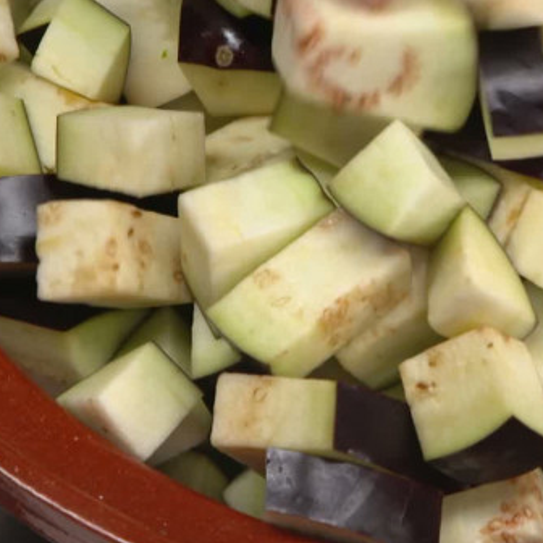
Relative to the camera, the eggplant cube with purple skin at (x=378, y=49) sits at a depth of 14.4 inches.
Seen from the camera, point (x=341, y=89) lies at a depth of 14.5 inches.
The depth of point (x=141, y=186) is 15.2 inches.
The depth at point (x=107, y=28) is 15.8 inches.
From where the picture was taken, point (x=416, y=440) is about 14.5 inches away.
